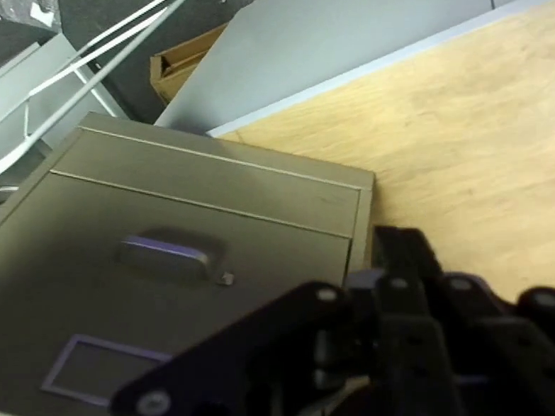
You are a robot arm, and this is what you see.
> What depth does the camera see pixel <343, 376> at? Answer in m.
About 0.124 m.
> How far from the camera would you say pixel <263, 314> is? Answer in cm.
Around 11.2 cm.
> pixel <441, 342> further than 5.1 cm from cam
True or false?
true
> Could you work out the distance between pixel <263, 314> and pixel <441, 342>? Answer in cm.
The distance is about 3.8 cm.
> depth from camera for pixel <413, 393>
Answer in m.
0.081 m, roughly.
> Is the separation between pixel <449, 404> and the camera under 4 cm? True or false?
false
